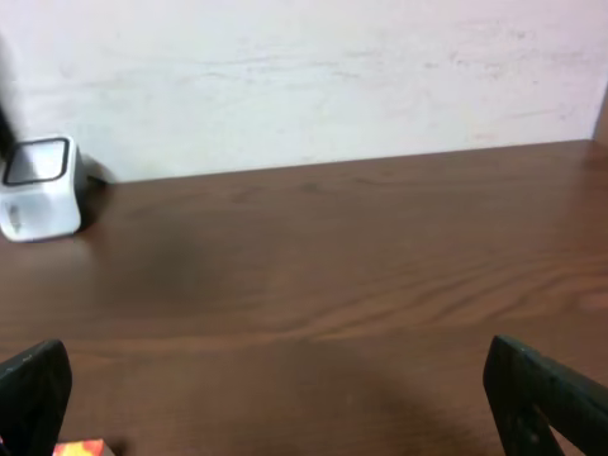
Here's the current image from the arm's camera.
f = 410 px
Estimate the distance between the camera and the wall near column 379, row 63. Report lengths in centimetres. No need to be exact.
~54 cm
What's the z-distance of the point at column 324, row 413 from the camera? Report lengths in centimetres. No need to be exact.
~27 cm
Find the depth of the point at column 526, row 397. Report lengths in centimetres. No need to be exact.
~9 cm
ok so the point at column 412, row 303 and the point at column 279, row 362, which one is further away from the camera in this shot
the point at column 412, row 303
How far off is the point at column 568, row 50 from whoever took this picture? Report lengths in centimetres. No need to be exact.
~57 cm
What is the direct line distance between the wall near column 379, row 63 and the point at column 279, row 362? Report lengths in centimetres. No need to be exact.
~41 cm
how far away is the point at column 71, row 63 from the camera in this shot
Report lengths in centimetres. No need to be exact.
~49 cm
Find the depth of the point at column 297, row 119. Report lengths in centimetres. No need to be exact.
~57 cm
